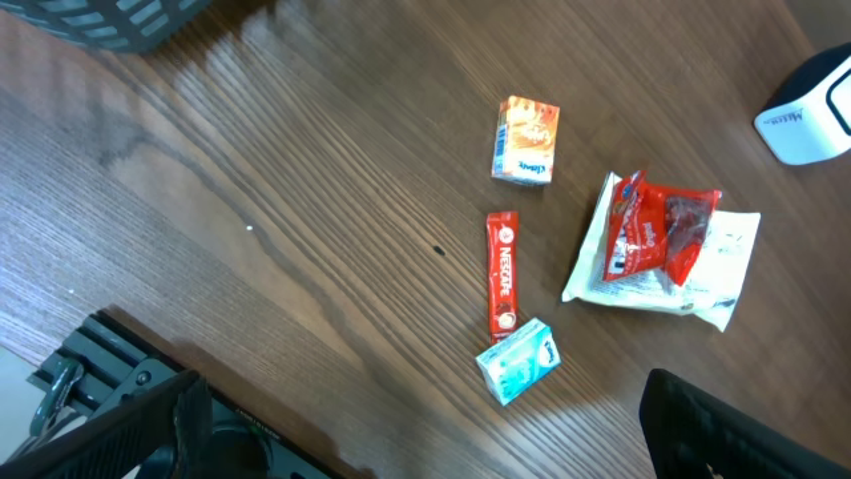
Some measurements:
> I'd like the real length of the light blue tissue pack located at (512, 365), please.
7.6 centimetres.
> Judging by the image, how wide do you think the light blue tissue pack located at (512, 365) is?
5.0 centimetres.
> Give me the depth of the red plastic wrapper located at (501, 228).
41.3 centimetres.
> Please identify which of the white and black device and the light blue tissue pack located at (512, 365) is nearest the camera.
The light blue tissue pack.
